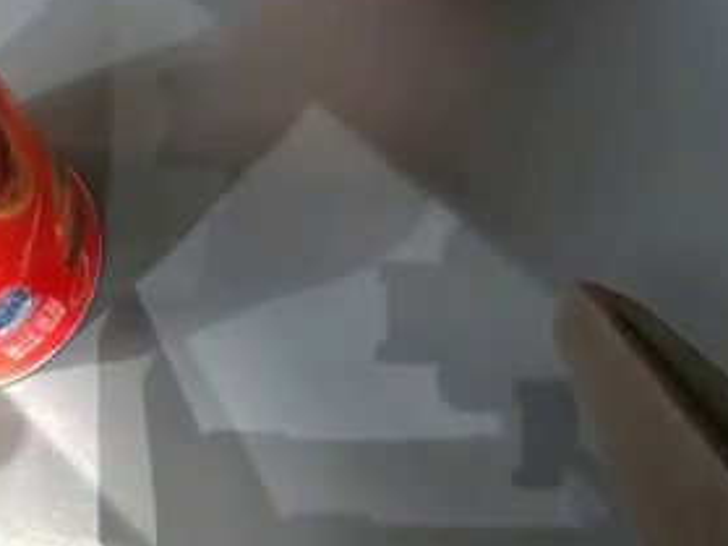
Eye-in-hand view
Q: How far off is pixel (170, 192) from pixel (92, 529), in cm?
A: Roughly 9.1 centimetres
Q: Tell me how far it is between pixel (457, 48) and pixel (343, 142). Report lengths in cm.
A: Roughly 4.3 centimetres
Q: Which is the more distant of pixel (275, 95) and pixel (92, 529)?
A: Pixel (275, 95)
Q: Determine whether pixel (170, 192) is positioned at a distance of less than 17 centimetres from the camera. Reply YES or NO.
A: NO
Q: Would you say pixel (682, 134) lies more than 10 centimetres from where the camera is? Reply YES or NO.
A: YES
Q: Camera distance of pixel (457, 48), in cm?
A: Roughly 25.3 centimetres
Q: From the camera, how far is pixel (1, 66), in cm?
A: Roughly 23.4 centimetres
